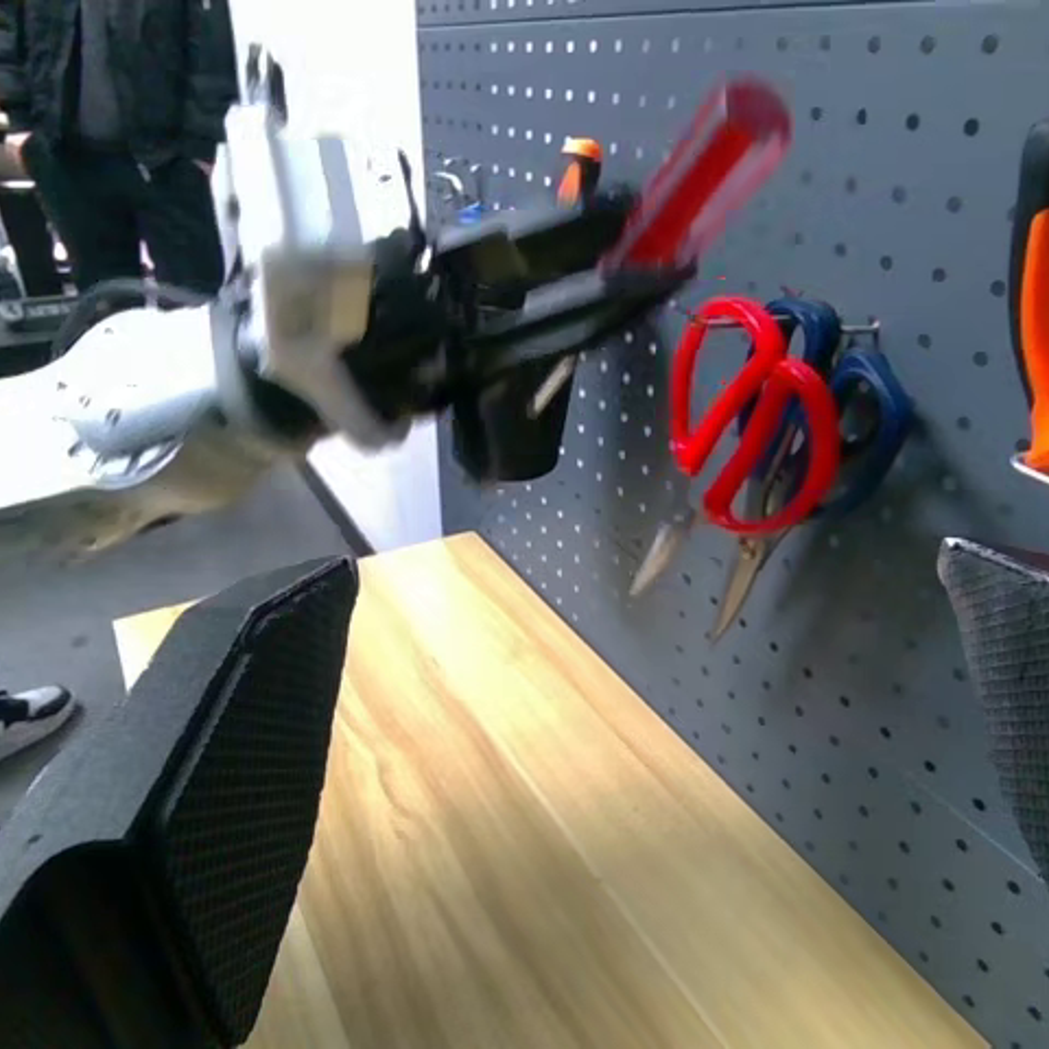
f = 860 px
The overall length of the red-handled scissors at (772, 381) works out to 9.3 cm.
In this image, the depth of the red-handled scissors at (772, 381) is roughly 31.6 cm.
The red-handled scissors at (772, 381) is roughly 6.6 cm across.
